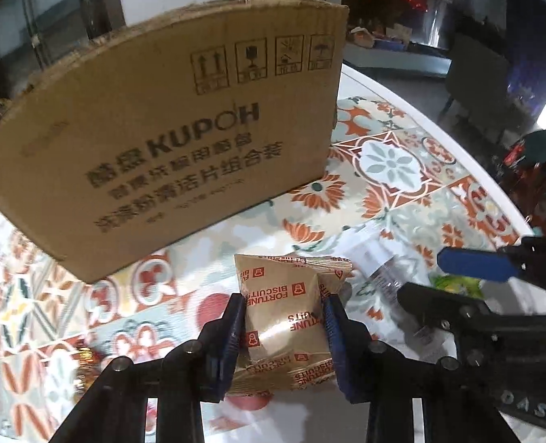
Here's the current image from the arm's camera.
The brown cardboard box @ (x=158, y=141) is how far from the camera?
[A] 118 mm [B] 239 mm [C] 58 mm [D] 484 mm
Answer: A
What is the direct line distance between the brown cardboard box @ (x=158, y=141) and the spot at (x=84, y=303)?
[A] 159 mm [B] 256 mm
Answer: A
Can you estimate how far the spot at (x=405, y=103) is from the spot at (x=333, y=206)?
[A] 892 mm [B] 141 mm [C] 261 mm [D] 482 mm
Answer: C
How far does the camera sit from the spot at (x=333, y=206)?
[A] 457 mm [B] 1004 mm [C] 208 mm
Answer: C
